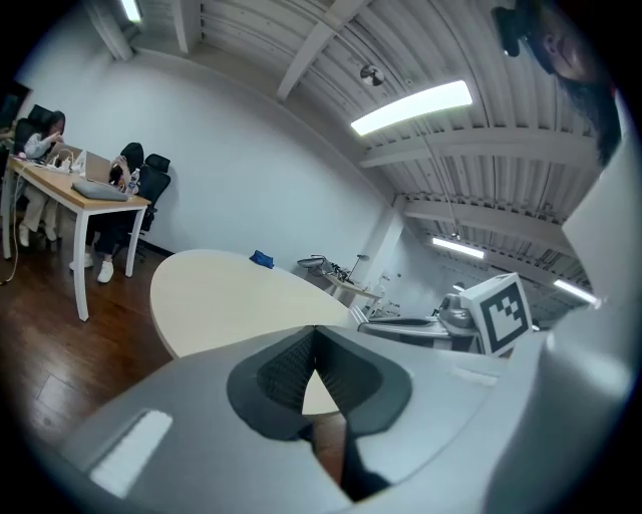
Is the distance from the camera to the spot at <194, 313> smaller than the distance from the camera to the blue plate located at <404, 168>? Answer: not in this picture
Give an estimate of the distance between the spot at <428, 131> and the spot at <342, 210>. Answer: 1.73 metres
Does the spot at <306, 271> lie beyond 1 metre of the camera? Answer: yes
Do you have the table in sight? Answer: yes
